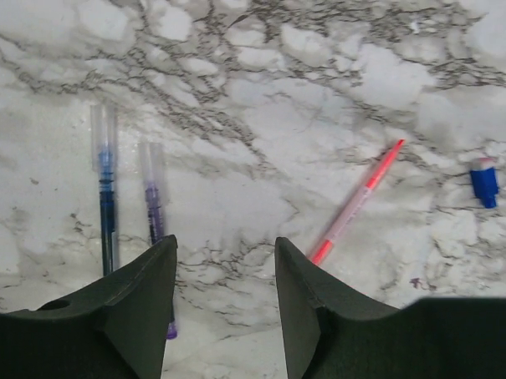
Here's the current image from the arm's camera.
**If a scanner bar swept this photo starting at its right side, which would it pass over sooner, the blue pen at (x=103, y=114) or the pink pen at (x=364, y=192)?
A. the pink pen
B. the blue pen**
A

**In the horizontal range covered by the blue pen at (x=103, y=114) and the pink pen at (x=364, y=192), is the pink pen at (x=364, y=192) at the right or left end?
A. right
B. left**
A

**If your eyes travel up the frame, which of the pink pen at (x=364, y=192) or the blue pen at (x=103, y=114) is the final one they meet?
A. the blue pen
B. the pink pen**
A

